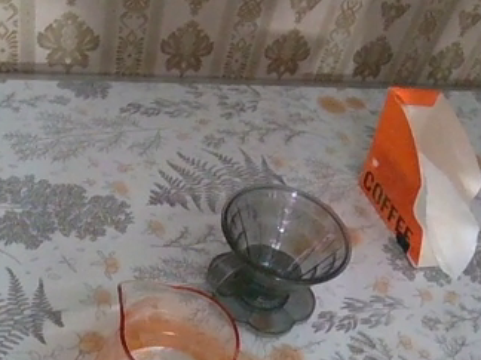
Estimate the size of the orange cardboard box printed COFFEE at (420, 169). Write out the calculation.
True span ≈ 17.3 cm
Endpoints: (415, 265), (425, 89)
Span in the image = sqrt((425 - 415)^2 + (265 - 89)^2) = 176 px
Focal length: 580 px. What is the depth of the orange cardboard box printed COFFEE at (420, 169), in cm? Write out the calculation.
Depth = focal length * true span / span in the image = 580 * 17.3 / 176 = 57.0 cm
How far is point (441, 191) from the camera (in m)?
0.533
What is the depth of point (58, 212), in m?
0.510
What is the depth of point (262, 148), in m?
0.652
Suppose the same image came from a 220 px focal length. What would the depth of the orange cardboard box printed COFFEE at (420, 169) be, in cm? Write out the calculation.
Depth = focal length * true span / span in the image = 220 * 17.3 / 176 = 21.6 cm
